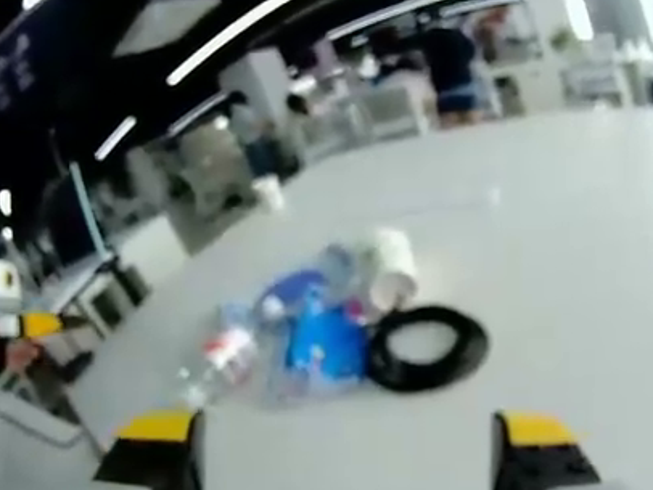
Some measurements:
Of the pair point 171,383 and the white roll near 388,267, the one farther out is point 171,383.
Of point 554,333 and point 171,397, the more distant from the viewpoint is point 171,397.
Between point 402,171 and point 306,61, the one that lies farther from the camera is point 306,61.
